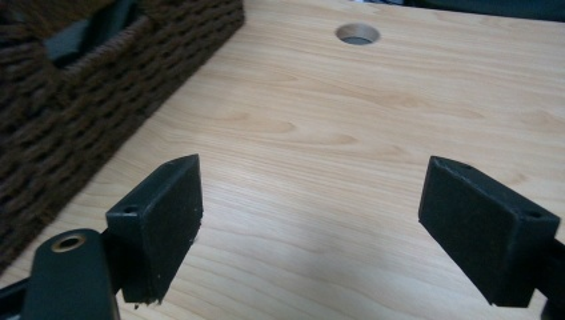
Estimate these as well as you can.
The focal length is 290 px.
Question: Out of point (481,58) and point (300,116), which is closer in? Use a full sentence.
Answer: Between point (481,58) and point (300,116), the one that comes first in depth is point (300,116).

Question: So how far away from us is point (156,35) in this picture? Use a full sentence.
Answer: Point (156,35) is at a depth of 23.0 cm.

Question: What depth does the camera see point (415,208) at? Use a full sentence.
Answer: The scene depth at point (415,208) is 18.8 cm.

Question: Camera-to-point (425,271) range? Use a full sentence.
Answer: Measured from the camera, point (425,271) is 16.3 cm away.

